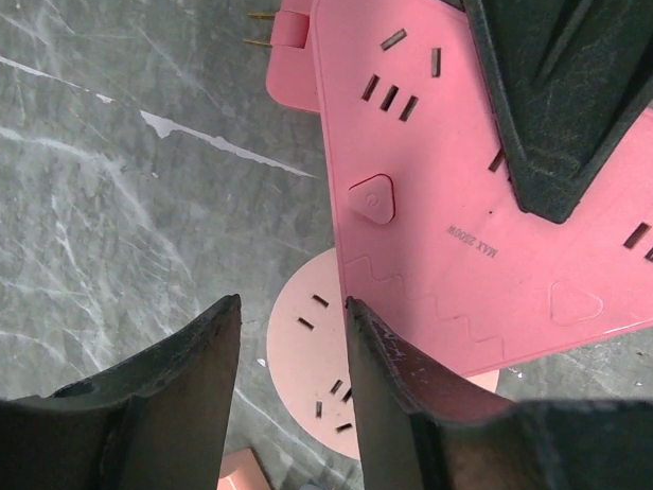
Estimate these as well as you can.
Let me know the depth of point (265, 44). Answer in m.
0.218
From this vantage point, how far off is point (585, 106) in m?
0.115
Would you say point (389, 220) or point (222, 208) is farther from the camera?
point (222, 208)
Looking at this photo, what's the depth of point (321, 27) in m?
0.132
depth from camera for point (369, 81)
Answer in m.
0.133
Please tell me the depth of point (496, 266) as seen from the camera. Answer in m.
0.143
